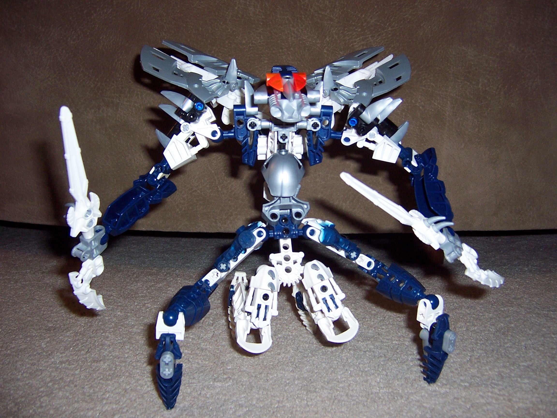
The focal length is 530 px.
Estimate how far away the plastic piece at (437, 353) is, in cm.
34.8
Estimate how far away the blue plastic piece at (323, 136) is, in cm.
34.3
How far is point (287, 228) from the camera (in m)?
0.352
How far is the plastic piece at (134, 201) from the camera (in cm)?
33.8
